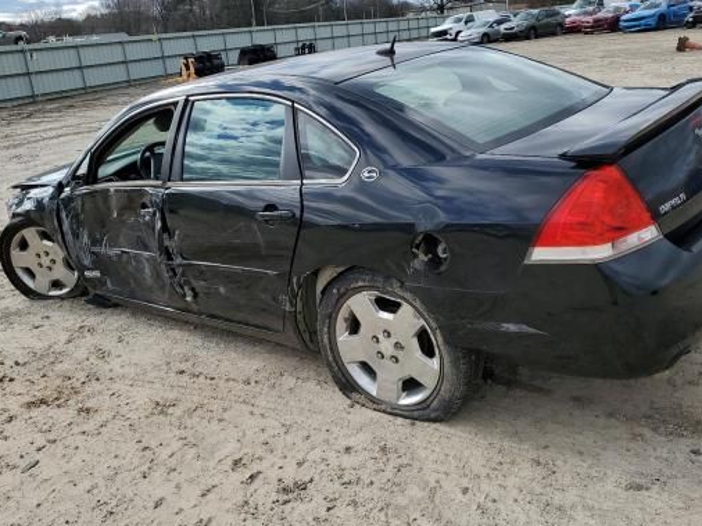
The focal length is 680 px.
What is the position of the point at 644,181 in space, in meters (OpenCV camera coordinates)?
(1.04, -0.29, 2.42)

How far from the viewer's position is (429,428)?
3066 mm

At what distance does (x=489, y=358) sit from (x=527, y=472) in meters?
0.51

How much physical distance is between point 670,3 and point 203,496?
117 feet

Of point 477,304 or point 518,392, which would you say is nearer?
point 477,304

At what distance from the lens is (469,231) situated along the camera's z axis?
255 cm

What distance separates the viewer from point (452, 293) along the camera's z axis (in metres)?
2.66

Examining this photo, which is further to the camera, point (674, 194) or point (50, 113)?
point (50, 113)

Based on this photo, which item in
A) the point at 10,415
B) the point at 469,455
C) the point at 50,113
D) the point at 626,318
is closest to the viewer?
the point at 626,318

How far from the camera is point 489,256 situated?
2532mm

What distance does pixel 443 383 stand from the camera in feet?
9.61

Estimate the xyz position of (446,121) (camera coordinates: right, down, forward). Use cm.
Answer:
(41, -62, 295)

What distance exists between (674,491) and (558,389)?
80cm

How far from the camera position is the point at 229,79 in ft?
11.9

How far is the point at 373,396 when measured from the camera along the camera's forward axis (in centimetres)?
321

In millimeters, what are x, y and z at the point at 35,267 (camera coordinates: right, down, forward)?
(-2306, 29, 4999)

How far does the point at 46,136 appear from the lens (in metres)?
15.7

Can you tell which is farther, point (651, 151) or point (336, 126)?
point (336, 126)

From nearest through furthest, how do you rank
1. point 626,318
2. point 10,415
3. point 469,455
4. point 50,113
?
point 626,318, point 469,455, point 10,415, point 50,113

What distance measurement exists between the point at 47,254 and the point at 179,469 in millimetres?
2587

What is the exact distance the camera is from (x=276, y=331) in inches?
137

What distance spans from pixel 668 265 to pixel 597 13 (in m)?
38.0

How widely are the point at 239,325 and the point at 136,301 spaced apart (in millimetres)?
903
